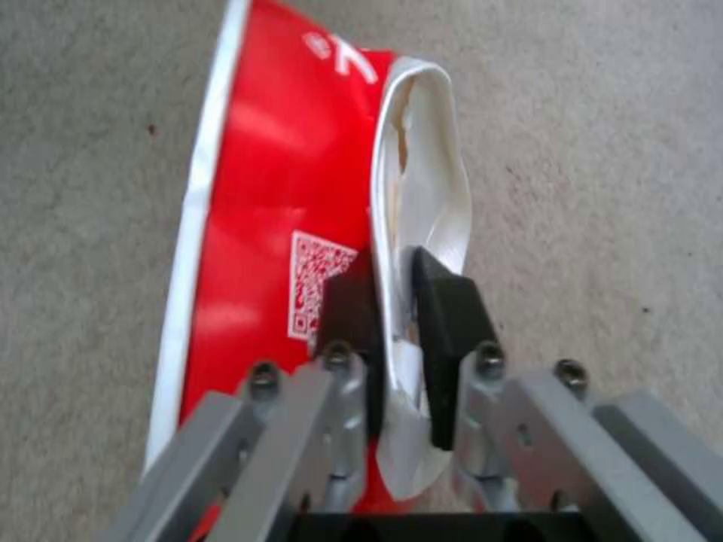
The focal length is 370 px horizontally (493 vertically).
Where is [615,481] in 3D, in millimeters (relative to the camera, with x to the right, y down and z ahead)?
(39, 25, 56)

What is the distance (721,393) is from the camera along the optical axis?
0.19m

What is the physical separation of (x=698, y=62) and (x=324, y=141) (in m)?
0.32

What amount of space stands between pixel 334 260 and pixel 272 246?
22 mm

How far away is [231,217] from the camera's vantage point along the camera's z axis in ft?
0.39

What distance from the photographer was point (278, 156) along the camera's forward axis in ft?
0.42

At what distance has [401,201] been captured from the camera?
0.14 metres

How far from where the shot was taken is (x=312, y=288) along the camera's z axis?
0.410ft

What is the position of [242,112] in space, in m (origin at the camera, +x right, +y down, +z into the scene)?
(-0.040, -0.040, 0.122)

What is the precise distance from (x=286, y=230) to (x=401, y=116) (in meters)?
0.06

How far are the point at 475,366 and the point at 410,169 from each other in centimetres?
7.3

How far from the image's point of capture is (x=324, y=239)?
0.429ft

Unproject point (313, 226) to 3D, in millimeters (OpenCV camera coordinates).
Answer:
(-17, -12, 130)

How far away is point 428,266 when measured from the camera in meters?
0.12

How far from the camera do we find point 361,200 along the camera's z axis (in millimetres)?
134

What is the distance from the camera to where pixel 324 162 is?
5.25 inches
